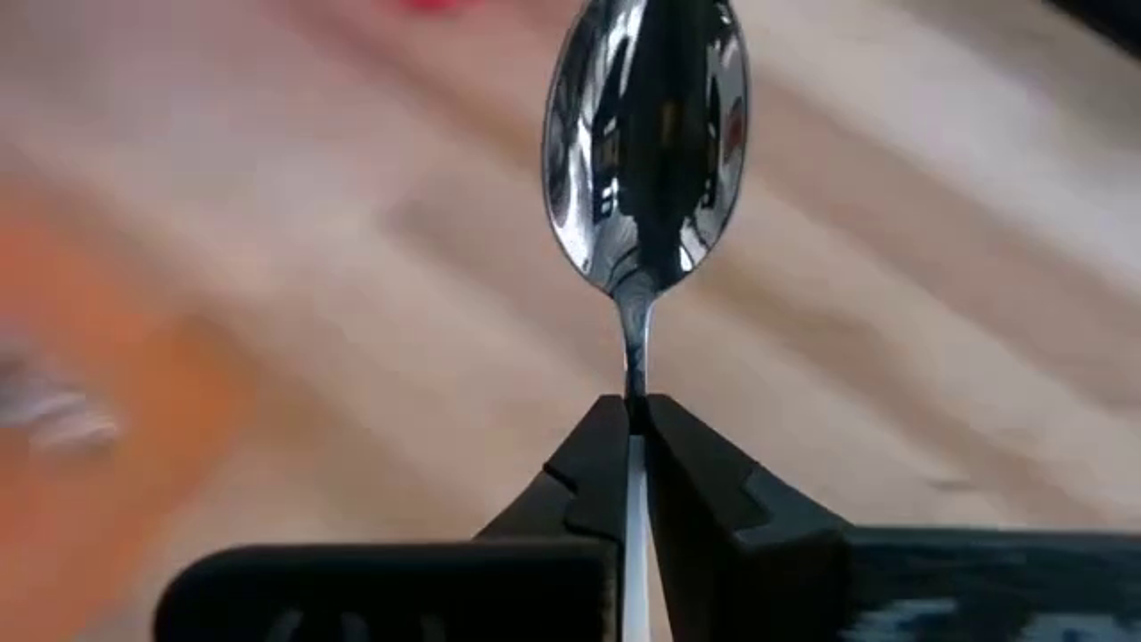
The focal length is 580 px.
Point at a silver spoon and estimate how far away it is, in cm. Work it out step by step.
Position in the image: (648, 98)
Edges: (548, 207), (726, 221)
Apparent size = sqrt((726 - 548)^2 + (221 - 207)^2) = 179 px
True size ≈ 3.4 cm
Distance from the camera = focal length * true size / apparent size = 580 * 3.4 / 179 = 11.0 cm
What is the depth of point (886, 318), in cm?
19.3
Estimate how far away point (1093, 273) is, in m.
0.188
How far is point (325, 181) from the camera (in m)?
0.206
